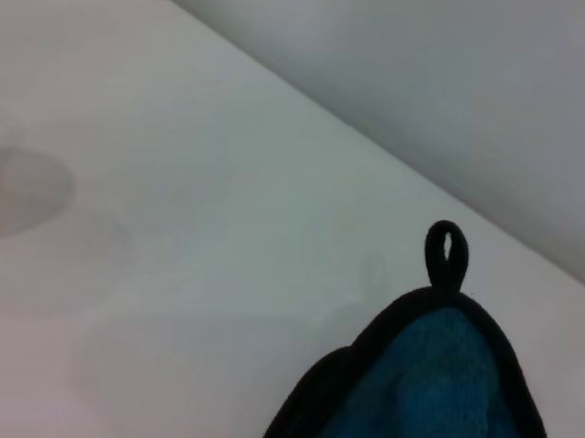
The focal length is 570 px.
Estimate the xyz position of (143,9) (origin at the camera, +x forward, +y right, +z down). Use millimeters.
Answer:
(461, -118, -166)

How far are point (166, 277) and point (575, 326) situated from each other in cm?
22.2

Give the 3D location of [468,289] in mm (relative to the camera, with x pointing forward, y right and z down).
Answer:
(323, 99, 40)

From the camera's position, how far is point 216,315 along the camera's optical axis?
264 millimetres

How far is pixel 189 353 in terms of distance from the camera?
0.25 metres

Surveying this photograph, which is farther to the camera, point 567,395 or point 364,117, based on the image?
point 364,117

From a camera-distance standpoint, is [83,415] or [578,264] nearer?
[83,415]

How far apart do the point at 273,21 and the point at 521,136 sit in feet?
0.67

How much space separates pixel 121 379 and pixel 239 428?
0.168 ft

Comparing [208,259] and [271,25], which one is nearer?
[208,259]

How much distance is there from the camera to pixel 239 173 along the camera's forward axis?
1.112ft

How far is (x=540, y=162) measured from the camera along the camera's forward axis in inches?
13.88

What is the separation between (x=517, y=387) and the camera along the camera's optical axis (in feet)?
0.93

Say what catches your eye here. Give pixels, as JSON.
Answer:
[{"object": "blue rag", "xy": [427, 391]}]

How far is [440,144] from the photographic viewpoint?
15.54 inches

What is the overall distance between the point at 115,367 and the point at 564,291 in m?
0.25

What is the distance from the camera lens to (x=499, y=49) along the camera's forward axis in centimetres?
33.6

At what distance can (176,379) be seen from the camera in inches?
9.34
